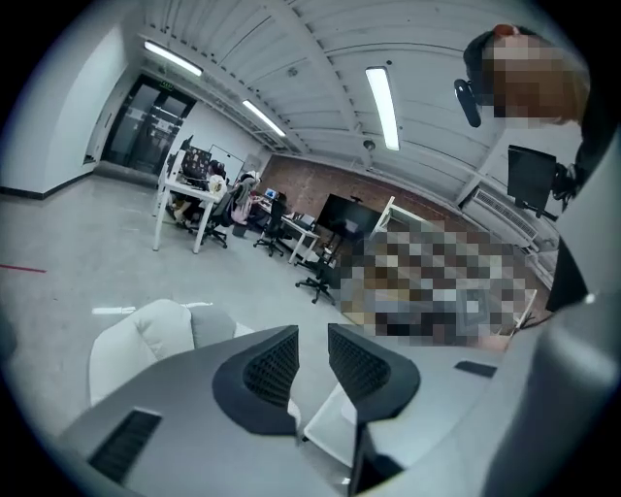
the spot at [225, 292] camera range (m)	1.25
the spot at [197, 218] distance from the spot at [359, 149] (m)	3.14
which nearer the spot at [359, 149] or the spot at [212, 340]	spot at [212, 340]
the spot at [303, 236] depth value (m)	2.76
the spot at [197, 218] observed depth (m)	2.05
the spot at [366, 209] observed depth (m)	2.33
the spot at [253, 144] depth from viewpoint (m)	3.78
